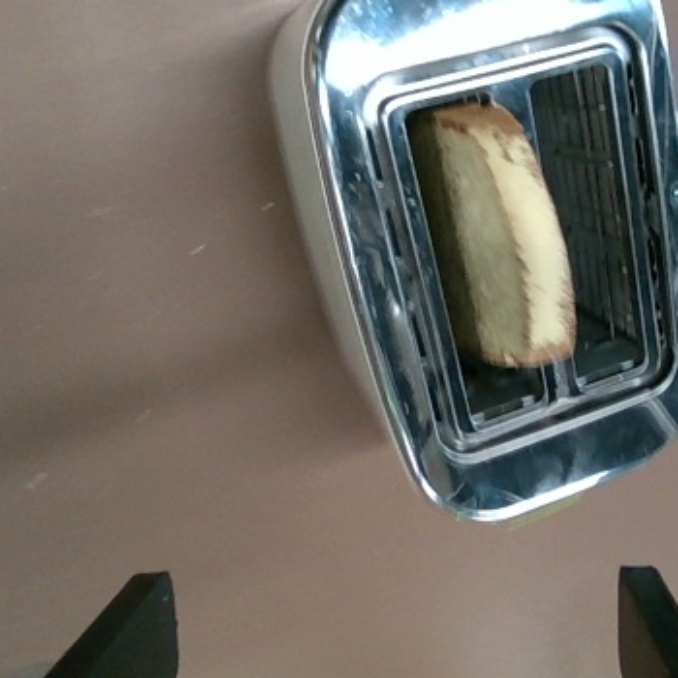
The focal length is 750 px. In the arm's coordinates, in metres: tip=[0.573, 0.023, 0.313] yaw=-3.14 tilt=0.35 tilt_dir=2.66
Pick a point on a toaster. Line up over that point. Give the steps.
Toaster: at (403, 16)
Spot straight below the gripper: (263, 273)
Gap right in the image ≈ 0.042 m
Gap up in the image ≈ 0.130 m
Image right, in the arm's axes = (cos(yaw), sin(yaw)) = (cos(-3.14), sin(-3.14)) = (-1.000, -0.002)
Image up, in the arm's axes = (-sin(yaw), cos(yaw)) = (0.002, -1.000)
Move = gap right × image right + gap up × image up = 0.042 × (-1.000, -0.002) + 0.130 × (0.002, -1.000) = (-0.042, -0.130) m
Target = tip + move = (0.573, 0.023) + (-0.042, -0.130) = (0.531, -0.107) m
Distance to move = √((-0.042)² + (-0.130)²) = 0.137 m
Lined up before moving (within 0.02 m)? 0.137 ≥ 0.02, so no
